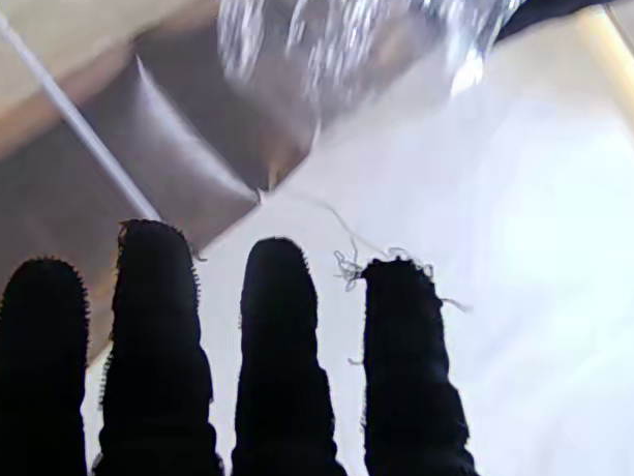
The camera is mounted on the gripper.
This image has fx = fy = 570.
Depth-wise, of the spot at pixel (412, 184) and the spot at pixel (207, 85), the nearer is the spot at pixel (207, 85).
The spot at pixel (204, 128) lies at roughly 24.3 inches from the camera.
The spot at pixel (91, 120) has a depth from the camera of 21.5 inches.
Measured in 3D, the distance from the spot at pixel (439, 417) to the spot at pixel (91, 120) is 20.6 inches.
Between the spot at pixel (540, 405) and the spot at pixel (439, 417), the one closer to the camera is the spot at pixel (439, 417).
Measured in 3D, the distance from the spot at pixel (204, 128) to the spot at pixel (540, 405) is 20.8 inches.
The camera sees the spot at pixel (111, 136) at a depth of 21.8 inches.
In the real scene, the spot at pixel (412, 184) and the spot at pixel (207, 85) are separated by 11.4 inches, point to point.
